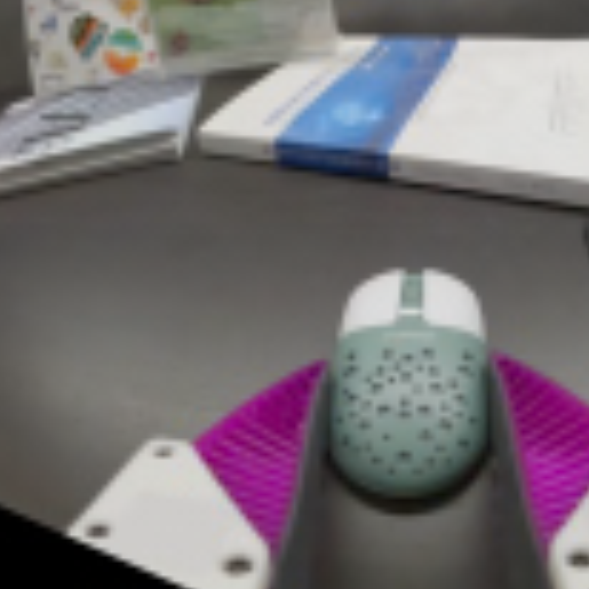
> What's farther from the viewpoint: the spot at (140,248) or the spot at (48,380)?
spot at (140,248)
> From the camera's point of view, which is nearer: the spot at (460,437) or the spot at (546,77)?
spot at (460,437)
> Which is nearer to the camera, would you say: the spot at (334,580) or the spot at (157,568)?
spot at (157,568)
